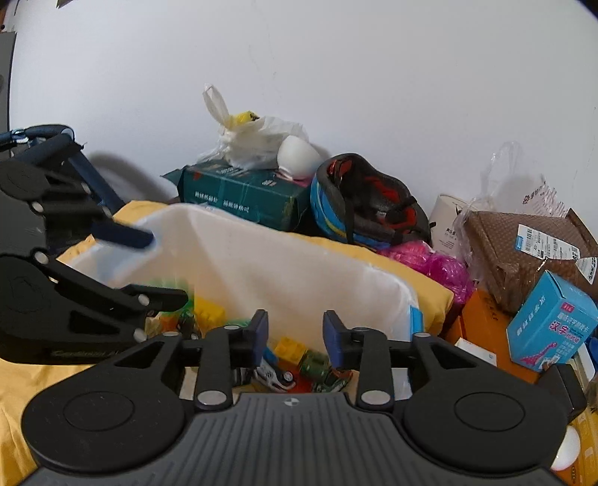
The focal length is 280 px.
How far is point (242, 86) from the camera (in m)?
0.600
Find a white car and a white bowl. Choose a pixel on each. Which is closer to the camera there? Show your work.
White car: at (274, 376), depth ≈ 23.4 cm
White bowl: at (296, 155), depth ≈ 53.2 cm
Depths: 23.4 < 53.2
Closer: white car
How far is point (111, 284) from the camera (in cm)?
21.3
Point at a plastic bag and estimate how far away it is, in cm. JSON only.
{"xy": [250, 138], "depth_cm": 53.0}
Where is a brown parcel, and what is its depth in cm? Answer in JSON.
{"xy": [523, 254], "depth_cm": 28.9}
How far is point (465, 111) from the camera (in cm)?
44.3
